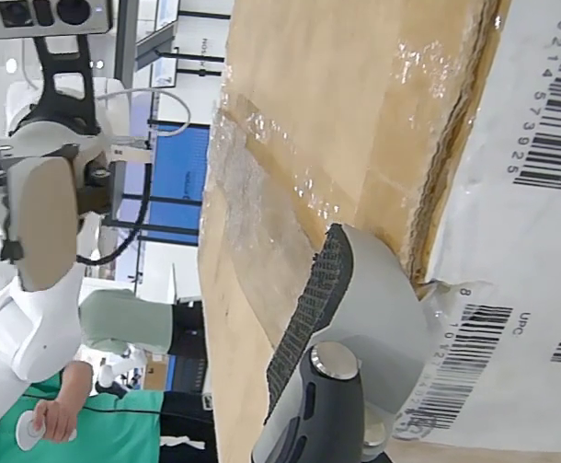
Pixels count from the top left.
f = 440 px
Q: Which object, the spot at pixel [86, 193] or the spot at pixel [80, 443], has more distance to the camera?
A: The spot at pixel [80, 443].
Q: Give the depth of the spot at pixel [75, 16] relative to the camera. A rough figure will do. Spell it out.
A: Twenty-two centimetres.
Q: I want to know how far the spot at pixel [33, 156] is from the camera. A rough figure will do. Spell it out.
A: Twenty-two centimetres.
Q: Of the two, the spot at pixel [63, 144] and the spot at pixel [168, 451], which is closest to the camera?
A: The spot at pixel [63, 144].
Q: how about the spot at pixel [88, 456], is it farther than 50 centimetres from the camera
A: Yep.
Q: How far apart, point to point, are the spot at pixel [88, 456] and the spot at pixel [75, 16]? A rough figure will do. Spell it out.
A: Seventy-nine centimetres.
